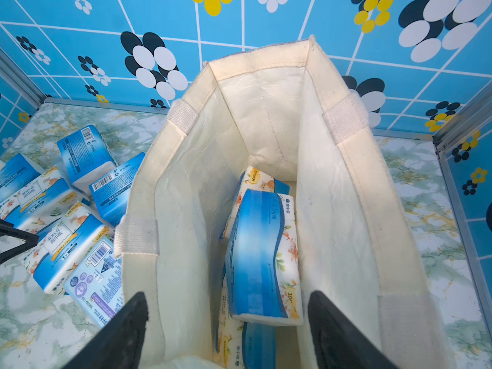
[request] is the purple circle @ (82, 287) on the right of the claw?
A) No
B) Yes
[reply] A
[request] From the wrist camera's view, toward which side should the blue pack @ (109, 189) be moved to get in line with the gripper?
A) left
B) right
[reply] B
[request] Down or up in the picture: which way must the purple circle @ (82, 287) go to end up at the blue pack @ (109, 189)?
A) down
B) up
[reply] B
